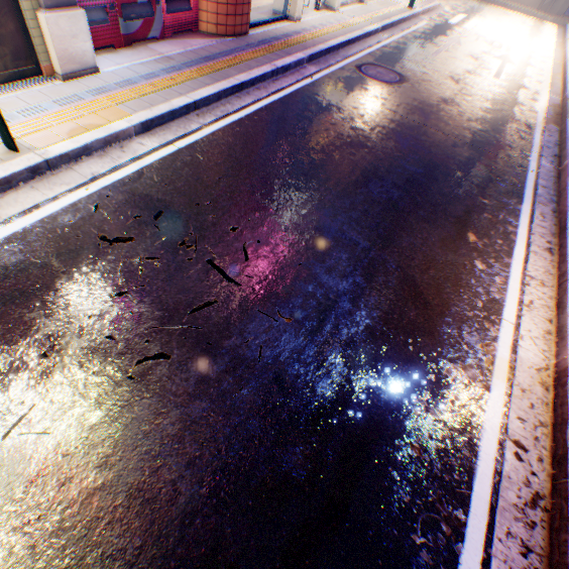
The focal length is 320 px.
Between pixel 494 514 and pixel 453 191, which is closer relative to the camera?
pixel 494 514

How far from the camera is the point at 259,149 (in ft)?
17.8

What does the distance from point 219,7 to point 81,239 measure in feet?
23.4

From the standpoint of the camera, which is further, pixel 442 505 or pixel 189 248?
pixel 189 248

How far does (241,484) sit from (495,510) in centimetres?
203

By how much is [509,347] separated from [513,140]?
6241mm

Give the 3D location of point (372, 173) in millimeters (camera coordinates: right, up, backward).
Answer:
(1481, 1879, -5623)

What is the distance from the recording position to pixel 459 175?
20.2 feet

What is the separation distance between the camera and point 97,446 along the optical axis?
7.54ft

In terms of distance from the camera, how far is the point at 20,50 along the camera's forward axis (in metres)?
4.71

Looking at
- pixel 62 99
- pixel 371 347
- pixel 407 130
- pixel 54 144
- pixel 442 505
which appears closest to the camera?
pixel 442 505

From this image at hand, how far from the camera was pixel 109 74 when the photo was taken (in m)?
5.69

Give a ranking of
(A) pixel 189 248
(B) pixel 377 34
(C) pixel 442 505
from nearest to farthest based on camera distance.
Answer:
(C) pixel 442 505, (A) pixel 189 248, (B) pixel 377 34

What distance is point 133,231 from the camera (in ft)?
12.2

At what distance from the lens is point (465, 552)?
92.9 inches

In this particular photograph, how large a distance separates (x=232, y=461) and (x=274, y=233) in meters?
2.69

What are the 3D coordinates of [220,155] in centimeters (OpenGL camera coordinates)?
(-102, 200, -509)

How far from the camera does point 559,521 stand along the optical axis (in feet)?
8.22

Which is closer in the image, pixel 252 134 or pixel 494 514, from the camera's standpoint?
pixel 494 514

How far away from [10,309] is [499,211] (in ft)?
22.4

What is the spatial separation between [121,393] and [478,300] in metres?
4.11

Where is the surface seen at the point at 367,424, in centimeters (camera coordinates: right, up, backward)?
(72, -123, -282)

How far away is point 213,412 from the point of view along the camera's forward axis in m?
2.62
